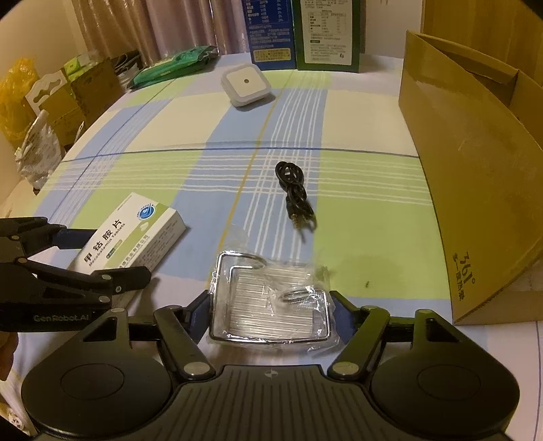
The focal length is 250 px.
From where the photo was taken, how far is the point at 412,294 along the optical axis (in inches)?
6.50

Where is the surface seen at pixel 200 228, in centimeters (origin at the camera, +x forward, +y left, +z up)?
(22.5, 6.4, 0.6)

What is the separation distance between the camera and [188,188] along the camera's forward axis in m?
0.261

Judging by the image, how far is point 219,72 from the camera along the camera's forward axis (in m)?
0.481

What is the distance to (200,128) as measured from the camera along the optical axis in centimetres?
33.4

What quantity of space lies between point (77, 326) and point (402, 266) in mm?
226

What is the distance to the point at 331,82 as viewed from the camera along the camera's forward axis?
0.387 meters

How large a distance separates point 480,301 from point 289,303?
12.0 cm

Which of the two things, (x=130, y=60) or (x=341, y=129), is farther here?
(x=130, y=60)

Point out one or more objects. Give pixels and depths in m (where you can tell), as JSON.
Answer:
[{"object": "white square plug", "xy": [246, 85], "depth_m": 0.332}, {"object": "bagged wire rack", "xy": [272, 305]}, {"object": "coiled black audio cable", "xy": [294, 193]}, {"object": "cardboard box", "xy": [475, 176], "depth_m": 0.127}]

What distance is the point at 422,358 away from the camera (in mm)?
55

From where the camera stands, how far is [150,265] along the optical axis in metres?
0.198

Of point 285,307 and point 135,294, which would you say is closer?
point 285,307

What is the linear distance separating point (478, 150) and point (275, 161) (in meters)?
0.201

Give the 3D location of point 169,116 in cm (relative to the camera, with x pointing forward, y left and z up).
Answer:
(37.5, 17.1, 20.0)

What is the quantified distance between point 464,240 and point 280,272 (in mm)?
135

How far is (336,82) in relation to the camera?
0.384m

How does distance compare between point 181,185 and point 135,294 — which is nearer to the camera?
point 135,294
